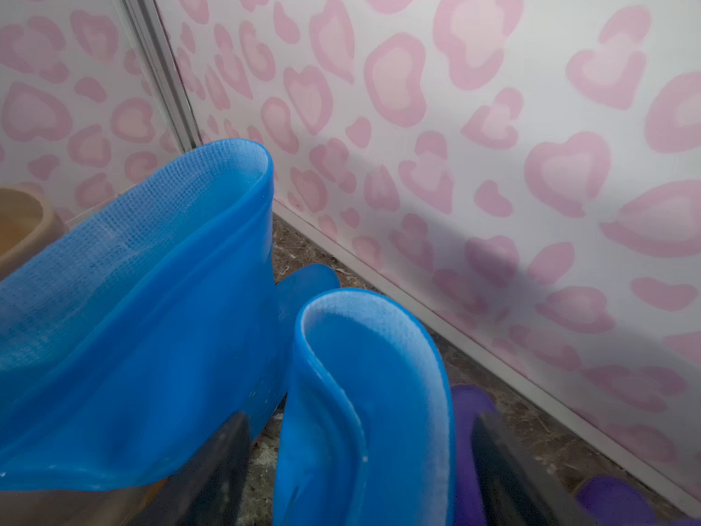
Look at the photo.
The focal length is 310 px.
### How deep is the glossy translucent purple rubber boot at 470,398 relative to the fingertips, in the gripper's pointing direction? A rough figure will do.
About 16 centimeters

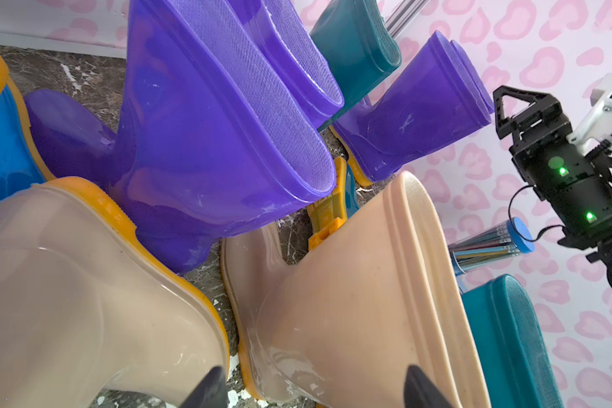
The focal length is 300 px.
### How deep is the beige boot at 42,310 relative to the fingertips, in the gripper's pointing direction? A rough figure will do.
About 6 centimeters

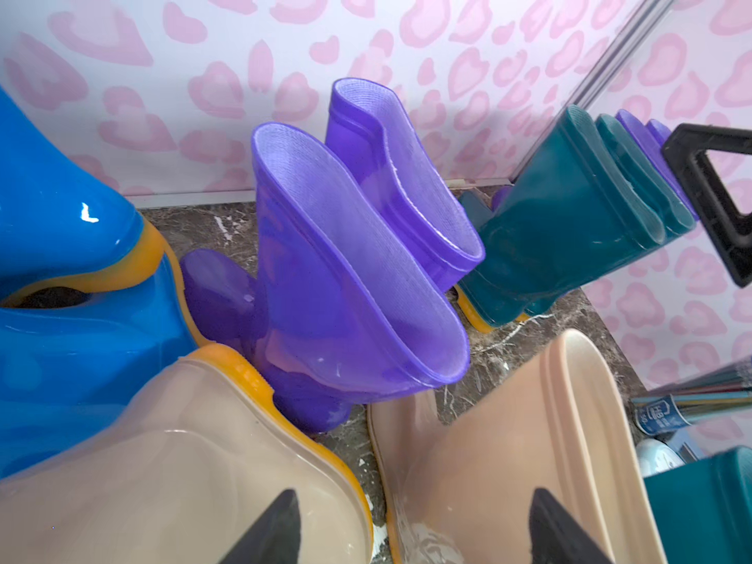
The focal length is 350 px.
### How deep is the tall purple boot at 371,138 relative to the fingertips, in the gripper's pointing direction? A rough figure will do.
About 22 centimeters

